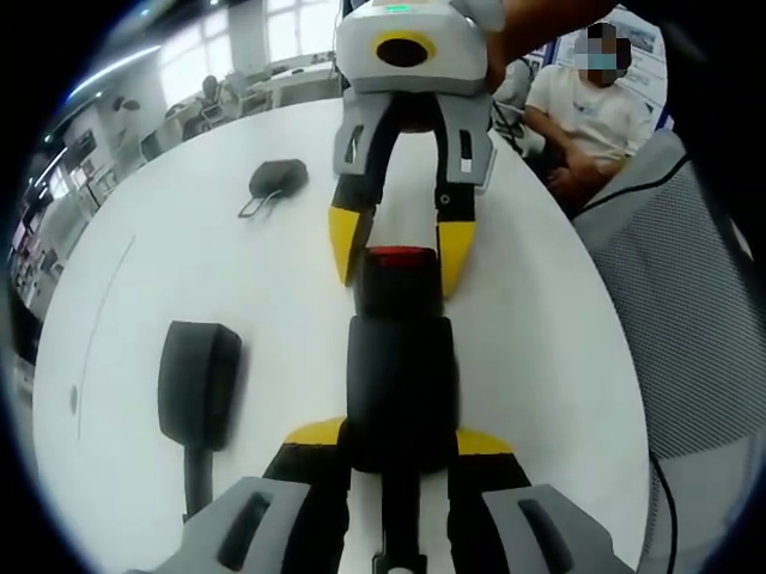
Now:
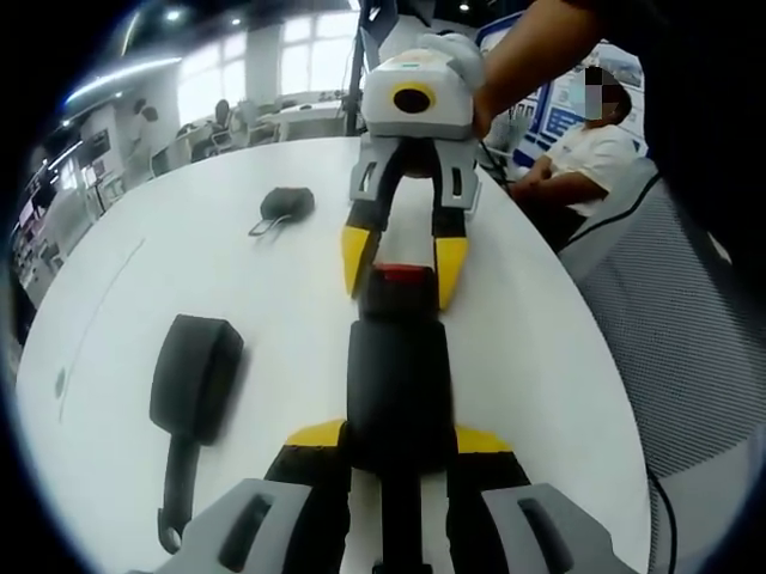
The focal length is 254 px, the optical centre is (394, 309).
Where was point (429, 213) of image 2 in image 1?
[432, 177]
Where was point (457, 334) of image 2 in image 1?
[465, 322]
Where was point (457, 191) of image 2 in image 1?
[466, 159]
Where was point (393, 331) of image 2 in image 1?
[392, 332]
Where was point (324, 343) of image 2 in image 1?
[324, 336]
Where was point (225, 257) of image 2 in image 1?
[217, 245]
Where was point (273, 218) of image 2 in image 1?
[263, 195]
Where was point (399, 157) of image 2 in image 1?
[391, 117]
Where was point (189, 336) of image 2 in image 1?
[187, 343]
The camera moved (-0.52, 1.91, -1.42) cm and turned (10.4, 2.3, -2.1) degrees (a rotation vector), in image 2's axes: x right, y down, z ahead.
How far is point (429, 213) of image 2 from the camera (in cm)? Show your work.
Same point in image 1: (432, 177)
Lens distortion: too large to triangulate
Depth ~ 27.7 cm
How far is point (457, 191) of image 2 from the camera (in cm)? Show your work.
Same point in image 1: (466, 159)
Lens distortion: too large to triangulate
Depth ~ 16.3 cm
